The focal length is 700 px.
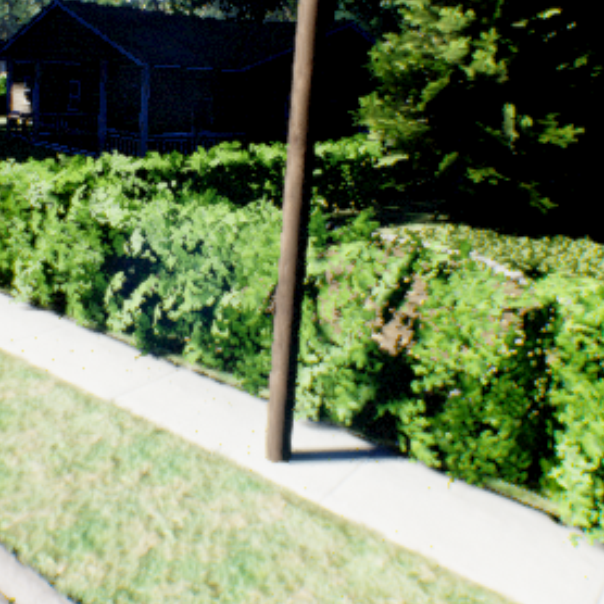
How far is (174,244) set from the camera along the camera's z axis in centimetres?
726

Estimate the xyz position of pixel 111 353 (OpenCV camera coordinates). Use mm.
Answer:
(-2157, 545, 7785)

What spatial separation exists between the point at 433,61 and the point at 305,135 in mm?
12052

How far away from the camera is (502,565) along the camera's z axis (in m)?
5.42

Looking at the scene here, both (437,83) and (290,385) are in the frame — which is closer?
(290,385)

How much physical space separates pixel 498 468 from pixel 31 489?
3.98m

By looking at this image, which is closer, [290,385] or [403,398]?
[290,385]

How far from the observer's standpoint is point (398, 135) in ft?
53.5

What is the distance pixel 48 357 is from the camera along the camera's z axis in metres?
7.45

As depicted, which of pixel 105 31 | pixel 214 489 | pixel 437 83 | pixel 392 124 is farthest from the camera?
pixel 105 31

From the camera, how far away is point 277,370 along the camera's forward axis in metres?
5.94

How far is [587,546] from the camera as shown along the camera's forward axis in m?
5.80

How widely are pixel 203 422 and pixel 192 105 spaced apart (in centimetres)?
2318

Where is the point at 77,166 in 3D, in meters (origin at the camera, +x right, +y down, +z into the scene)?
(-3.30, -1.98, 9.64)

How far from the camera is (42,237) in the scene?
28.3 ft

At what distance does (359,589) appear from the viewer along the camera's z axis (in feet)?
16.1

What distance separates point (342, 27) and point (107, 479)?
1012 inches

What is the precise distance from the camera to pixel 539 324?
6127mm

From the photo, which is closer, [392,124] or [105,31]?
[392,124]

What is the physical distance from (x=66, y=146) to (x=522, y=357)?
23258 millimetres

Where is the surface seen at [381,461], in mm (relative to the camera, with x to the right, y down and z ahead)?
(586, 1260, 6455)

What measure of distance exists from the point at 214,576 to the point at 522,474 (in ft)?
9.40

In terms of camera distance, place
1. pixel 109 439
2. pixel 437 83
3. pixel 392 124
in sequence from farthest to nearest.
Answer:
pixel 392 124 > pixel 437 83 > pixel 109 439
